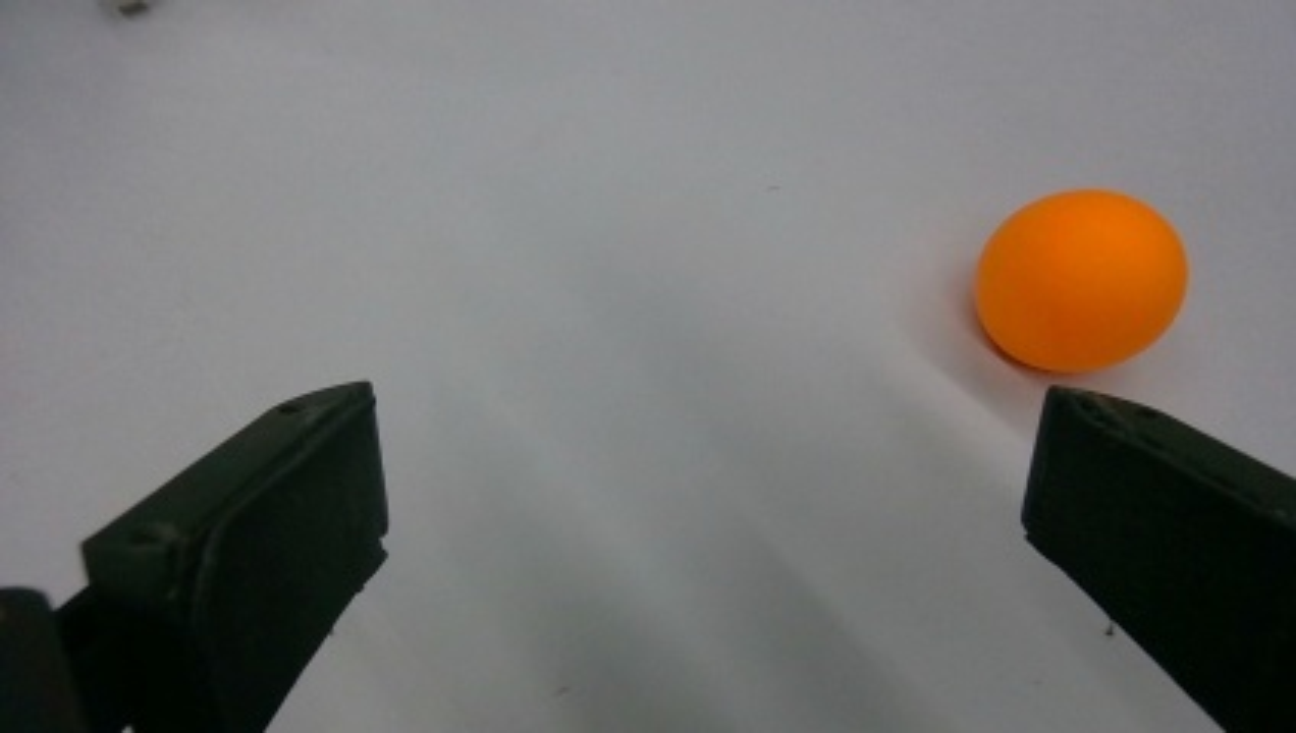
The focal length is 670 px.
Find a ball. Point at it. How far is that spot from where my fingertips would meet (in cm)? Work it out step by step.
Where the fingertips would meet: pixel (699, 404), depth ~ 11.2 cm
Ball: pixel (1083, 279), depth ~ 13.4 cm
Forward = object depth - fingertip depth = 13.4 - 11.2 = 2.2 cm
Right of the fingertips ~ 8.0 cm
Down from the fingertips ~ -2.4 cm
Distance = sqrt(forward**2 + right**2 + down**2) = sqrt(2.2**2 + 8.0**2 + (-2.4)**2) = 8.6 cm
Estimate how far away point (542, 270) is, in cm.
17.0
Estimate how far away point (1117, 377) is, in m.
0.160
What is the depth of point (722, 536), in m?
0.139
